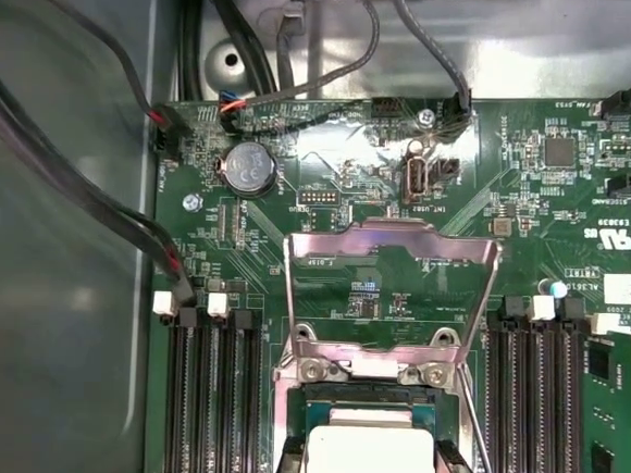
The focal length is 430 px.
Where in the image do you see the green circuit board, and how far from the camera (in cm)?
(287,200), 17.6 cm

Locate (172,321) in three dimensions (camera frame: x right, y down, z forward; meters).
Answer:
(-0.054, 0.032, 0.161)

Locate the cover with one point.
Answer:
(396, 233)

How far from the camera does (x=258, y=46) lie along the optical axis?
197 millimetres

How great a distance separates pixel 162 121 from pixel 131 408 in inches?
4.34

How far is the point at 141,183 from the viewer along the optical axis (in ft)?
0.569

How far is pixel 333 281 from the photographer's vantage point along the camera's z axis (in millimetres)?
171

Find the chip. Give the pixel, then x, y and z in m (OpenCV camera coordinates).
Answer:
[370,460], at (0.018, 0.076, 0.144)

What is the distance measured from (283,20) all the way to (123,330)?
150mm

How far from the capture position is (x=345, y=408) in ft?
0.501

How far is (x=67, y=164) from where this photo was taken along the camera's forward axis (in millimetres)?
103

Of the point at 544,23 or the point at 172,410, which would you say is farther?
the point at 544,23

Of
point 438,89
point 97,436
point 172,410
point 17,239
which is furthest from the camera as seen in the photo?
point 438,89

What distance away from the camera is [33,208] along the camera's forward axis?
4.45 inches

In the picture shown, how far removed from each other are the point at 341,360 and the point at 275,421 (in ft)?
0.116

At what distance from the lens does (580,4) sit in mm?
190

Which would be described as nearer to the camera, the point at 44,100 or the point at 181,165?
the point at 44,100

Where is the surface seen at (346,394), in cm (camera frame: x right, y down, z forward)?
(1.1, 5.7, 15.6)

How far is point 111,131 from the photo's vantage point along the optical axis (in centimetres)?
15.1

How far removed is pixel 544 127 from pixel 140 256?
16.8 centimetres

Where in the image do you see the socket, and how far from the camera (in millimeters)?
[343, 393], 157 millimeters
